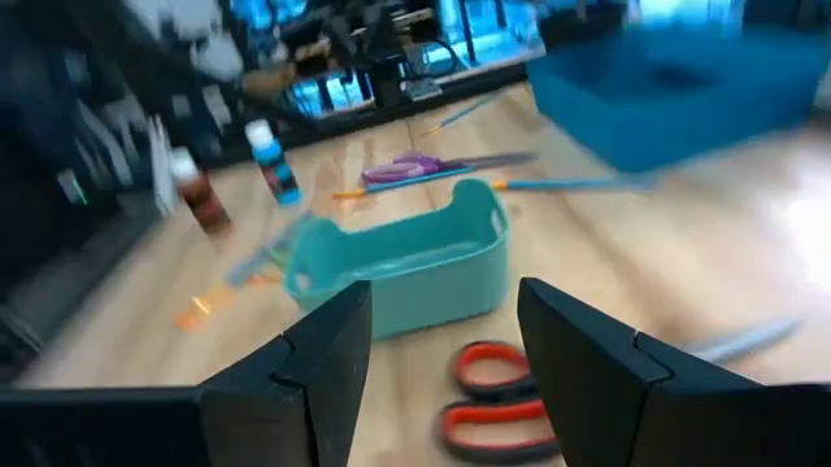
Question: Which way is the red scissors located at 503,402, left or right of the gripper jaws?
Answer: Right.

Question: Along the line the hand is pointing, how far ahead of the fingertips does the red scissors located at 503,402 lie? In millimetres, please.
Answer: About 80 millimetres.

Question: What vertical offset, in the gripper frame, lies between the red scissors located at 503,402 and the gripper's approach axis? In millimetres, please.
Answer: 109 millimetres down.

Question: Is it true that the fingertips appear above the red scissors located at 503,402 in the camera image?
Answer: Yes.

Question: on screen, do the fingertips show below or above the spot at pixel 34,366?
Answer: Above.

